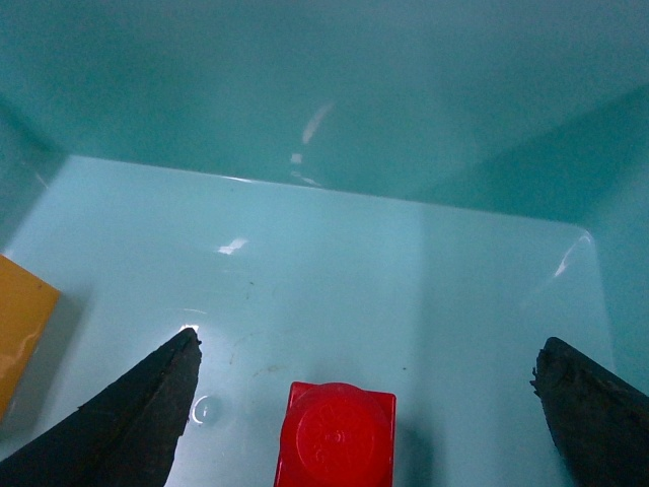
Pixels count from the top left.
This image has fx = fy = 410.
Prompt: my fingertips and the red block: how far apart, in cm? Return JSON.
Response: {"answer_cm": 2.2}

